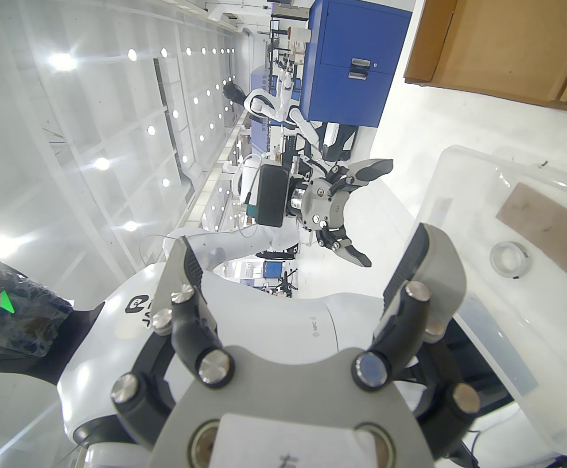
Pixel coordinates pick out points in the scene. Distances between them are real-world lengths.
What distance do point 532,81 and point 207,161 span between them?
236.92 inches

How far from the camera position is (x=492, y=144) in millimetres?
310

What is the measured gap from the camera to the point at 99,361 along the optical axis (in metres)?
0.291

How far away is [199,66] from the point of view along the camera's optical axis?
15.965ft

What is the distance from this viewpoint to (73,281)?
265.2cm

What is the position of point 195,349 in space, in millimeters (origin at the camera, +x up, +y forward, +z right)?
(-42, 64, -34)

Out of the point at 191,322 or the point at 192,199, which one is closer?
the point at 191,322

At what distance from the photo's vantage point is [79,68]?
8.316 feet

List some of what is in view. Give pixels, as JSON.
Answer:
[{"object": "ring", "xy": [495, 258]}]

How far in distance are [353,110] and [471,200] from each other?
108.2 centimetres

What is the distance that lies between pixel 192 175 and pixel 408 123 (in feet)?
17.633

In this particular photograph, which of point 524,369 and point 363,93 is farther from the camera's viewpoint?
point 363,93

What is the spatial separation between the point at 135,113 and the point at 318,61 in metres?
3.894

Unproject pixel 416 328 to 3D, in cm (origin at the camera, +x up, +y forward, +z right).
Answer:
(-3.7, 6.6, 3.9)

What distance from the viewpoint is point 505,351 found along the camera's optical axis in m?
0.273

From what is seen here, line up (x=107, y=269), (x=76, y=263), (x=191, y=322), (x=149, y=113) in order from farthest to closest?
1. (x=149, y=113)
2. (x=107, y=269)
3. (x=76, y=263)
4. (x=191, y=322)

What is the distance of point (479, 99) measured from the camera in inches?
13.08

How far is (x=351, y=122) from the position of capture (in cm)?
124.3
